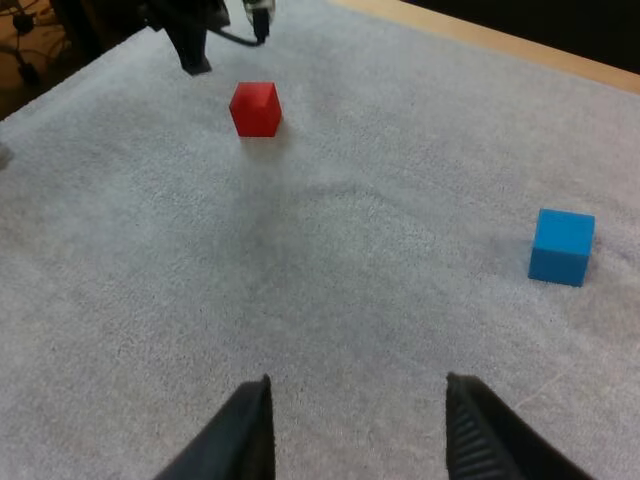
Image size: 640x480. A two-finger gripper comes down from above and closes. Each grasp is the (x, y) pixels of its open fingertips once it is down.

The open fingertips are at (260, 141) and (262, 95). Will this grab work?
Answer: Yes

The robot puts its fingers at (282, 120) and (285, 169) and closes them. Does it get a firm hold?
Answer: No

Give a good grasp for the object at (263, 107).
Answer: [[228, 123], [287, 114]]

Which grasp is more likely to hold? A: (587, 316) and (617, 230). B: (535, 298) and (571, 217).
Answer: B

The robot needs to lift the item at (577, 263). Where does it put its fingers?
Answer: [[517, 249], [601, 263]]

